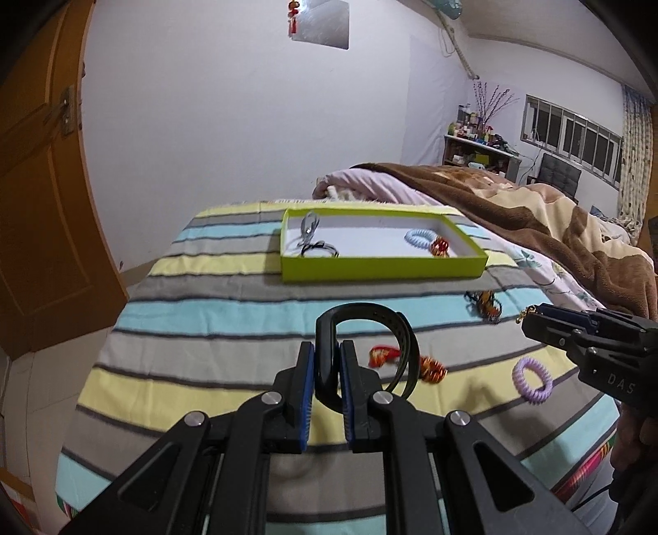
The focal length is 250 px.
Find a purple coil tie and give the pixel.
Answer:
[532,380]

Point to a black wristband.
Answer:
(361, 349)

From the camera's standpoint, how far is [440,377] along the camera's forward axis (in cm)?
18.7

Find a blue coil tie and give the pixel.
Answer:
(419, 237)

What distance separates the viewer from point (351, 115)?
4.411 feet

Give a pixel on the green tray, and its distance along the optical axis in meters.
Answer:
(383, 263), 0.282 meters

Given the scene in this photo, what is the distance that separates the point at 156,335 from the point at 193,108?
3.801 feet

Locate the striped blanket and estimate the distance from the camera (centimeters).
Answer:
[205,313], 24.1 centimeters

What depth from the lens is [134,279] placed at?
1.060m

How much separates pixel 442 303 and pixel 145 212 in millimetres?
1288

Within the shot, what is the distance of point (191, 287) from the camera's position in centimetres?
27.2

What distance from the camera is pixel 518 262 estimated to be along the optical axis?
460 millimetres

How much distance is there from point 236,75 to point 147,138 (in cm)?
51.7

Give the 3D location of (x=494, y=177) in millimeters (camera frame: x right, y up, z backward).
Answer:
(1124, 699, -1292)

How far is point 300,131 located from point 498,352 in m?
1.416

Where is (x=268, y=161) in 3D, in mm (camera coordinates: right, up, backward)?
(-307, 653, -1236)

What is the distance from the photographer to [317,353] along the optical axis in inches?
4.57

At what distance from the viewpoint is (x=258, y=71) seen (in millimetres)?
905

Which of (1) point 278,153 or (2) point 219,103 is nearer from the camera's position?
(2) point 219,103

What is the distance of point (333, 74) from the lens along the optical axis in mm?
1116

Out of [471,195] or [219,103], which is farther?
[219,103]
